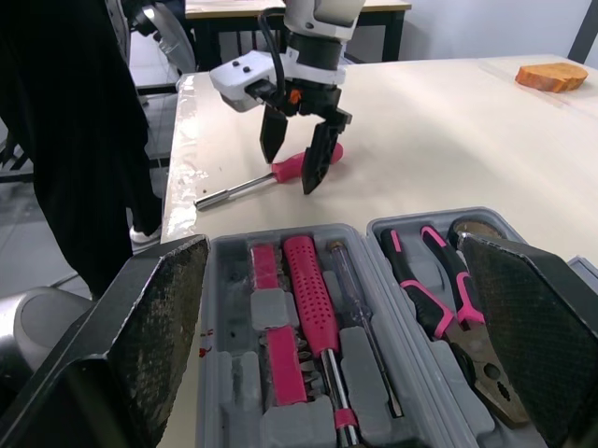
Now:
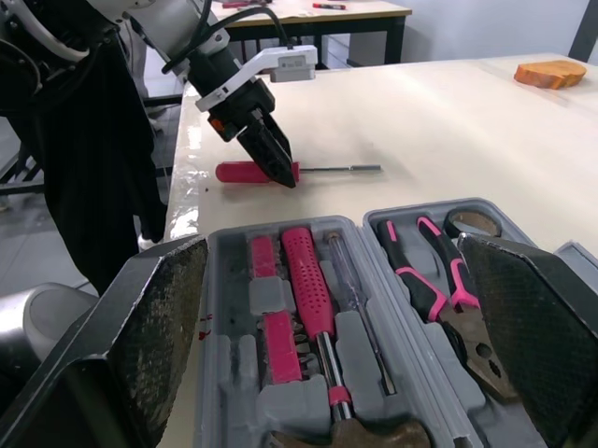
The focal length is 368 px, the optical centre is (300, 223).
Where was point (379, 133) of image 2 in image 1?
[381, 134]
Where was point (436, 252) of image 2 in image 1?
[441, 264]
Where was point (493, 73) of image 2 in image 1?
[494, 74]
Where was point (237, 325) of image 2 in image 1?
[238, 339]
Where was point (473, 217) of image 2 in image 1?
[477, 227]
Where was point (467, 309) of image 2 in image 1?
[474, 326]
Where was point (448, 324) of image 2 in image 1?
[456, 345]
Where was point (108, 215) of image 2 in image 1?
[100, 209]
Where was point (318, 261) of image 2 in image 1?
[321, 272]
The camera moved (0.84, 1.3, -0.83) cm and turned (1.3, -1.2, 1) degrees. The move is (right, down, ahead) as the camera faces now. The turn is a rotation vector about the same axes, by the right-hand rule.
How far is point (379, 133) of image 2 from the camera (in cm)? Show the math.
Match in image 1: (381, 134)
Lens distortion: small
Without the rotation = (381, 134) rotated by (-1.3, 1.2, -1) degrees = (387, 141)
Shift in x = 387 − 379 = 8 px, too small to triangulate
Depth ≈ 47.3 cm
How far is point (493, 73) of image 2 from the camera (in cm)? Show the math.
Match in image 1: (494, 74)
Lens distortion: small
Without the rotation = (494, 74) rotated by (-1.3, 1.2, -1) degrees = (500, 79)
Shift in x = 500 − 493 = 7 px, too small to triangulate
Depth ≈ 68.4 cm
